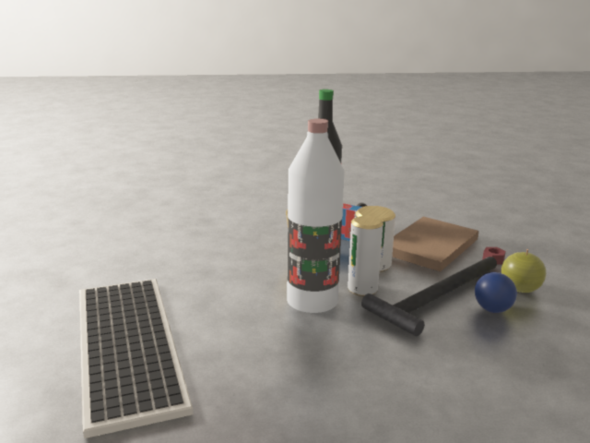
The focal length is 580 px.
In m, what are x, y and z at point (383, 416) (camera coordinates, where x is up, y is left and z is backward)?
(-0.247, -0.112, -0.734)

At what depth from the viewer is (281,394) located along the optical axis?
2.526 ft

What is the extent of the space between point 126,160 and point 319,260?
3.368 feet

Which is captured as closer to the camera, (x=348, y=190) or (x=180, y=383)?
(x=180, y=383)

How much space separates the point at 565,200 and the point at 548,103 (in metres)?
1.39

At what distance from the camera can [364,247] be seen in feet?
3.20

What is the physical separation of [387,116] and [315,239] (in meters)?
1.58

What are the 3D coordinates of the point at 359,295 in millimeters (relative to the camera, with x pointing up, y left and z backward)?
(-130, -114, -1015)

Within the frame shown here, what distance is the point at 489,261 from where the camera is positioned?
1.09m

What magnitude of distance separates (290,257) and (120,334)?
28.8 centimetres

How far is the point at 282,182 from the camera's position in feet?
5.20

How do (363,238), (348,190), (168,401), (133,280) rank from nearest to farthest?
1. (168,401)
2. (363,238)
3. (133,280)
4. (348,190)

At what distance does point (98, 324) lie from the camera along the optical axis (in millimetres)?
894

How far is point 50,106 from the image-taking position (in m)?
2.47

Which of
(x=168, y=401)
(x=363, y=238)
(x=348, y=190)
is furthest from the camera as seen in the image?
(x=348, y=190)

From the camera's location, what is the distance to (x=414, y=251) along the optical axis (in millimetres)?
1137

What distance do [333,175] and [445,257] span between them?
14.00 inches

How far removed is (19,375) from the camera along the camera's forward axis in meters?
0.80

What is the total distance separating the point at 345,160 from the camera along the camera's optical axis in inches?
70.47

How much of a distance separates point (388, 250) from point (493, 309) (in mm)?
224

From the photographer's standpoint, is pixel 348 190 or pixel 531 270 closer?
pixel 531 270

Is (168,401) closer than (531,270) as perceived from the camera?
Yes

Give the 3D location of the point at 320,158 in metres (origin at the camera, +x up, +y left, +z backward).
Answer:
(0.095, -0.038, -0.876)
